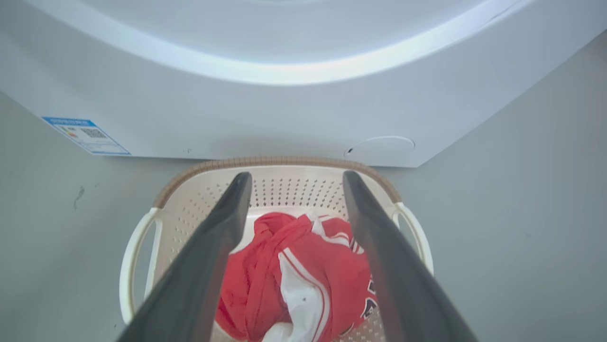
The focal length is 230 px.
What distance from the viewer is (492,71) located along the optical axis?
0.751ft

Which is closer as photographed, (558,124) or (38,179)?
(38,179)

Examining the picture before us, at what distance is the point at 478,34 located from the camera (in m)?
0.192

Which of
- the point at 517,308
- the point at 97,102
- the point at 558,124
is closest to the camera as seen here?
the point at 97,102

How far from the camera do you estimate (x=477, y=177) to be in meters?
0.503

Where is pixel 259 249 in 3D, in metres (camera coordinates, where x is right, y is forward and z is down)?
(-0.058, 0.325, 0.118)

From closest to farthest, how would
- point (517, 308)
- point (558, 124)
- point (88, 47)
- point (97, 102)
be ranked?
point (88, 47)
point (97, 102)
point (517, 308)
point (558, 124)

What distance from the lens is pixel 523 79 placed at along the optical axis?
23.8cm

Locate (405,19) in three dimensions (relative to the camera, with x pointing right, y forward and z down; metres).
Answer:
(0.093, 0.204, -0.129)

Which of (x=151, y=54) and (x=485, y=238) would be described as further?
(x=485, y=238)

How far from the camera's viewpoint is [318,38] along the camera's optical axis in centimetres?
22.1

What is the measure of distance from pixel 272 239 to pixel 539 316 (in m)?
0.499

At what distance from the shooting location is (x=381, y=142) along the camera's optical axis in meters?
0.359

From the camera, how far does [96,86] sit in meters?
0.252

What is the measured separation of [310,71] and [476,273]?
0.460 m

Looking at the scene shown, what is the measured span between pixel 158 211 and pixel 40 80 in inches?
7.64

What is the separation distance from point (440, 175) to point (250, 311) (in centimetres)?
44.5

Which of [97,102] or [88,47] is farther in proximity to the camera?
[97,102]

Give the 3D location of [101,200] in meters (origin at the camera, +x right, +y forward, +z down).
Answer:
(-0.351, 0.403, 0.063)

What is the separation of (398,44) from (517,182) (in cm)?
51.0

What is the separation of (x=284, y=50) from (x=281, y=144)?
0.516 ft

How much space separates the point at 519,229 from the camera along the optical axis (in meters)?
0.458

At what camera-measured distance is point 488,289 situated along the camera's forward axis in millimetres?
403
